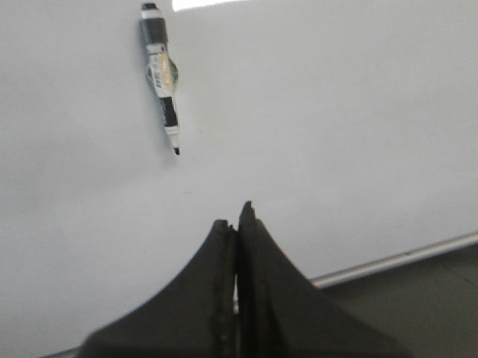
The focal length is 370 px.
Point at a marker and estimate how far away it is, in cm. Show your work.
Position in the image: (161, 71)
Edges: (148, 80), (177, 77)
Size in pixels = √((177 − 148)² + (80 − 77)²) = 29 px
Real size ≈ 2.8 cm
Distance = focal length × real size ÷ size in pixels = 370 × 2.8 ÷ 29 = 35.7 cm
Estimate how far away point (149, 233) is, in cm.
41.1
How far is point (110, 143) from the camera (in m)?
0.371
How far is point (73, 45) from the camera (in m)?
0.336
